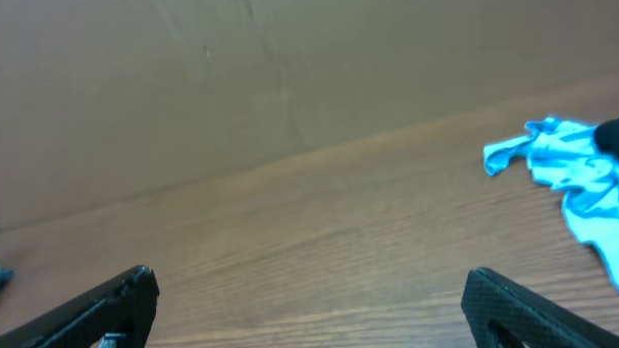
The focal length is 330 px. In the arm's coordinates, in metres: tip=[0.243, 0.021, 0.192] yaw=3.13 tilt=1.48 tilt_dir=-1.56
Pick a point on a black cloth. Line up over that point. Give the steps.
Black cloth: at (615, 133)
Spot straight below the gripper: below the picture
Offset right in the picture ≈ 0.283 m
Offset up in the picture ≈ 0.249 m
Picture right, in the arm's axes = (cos(yaw), sin(yaw)) = (cos(3.13), sin(3.13)) = (-1.000, 0.012)
Picture up, in the arm's axes = (-sin(yaw), cos(yaw)) = (-0.012, -1.000)
Move = offset right * picture right + offset up * picture up = 0.283 * (-1.000, 0.012) + 0.249 * (-0.012, -1.000) = (-0.286, -0.246) m
Goal = tip + move = (0.243, 0.021) + (-0.286, -0.246) = (-0.043, -0.225) m
Distance to move = sqrt((-0.286)^2 + (-0.246)^2) = 0.377 m
Lined up before the move (within 0.02 m)? 0.377 >= 0.02, so no
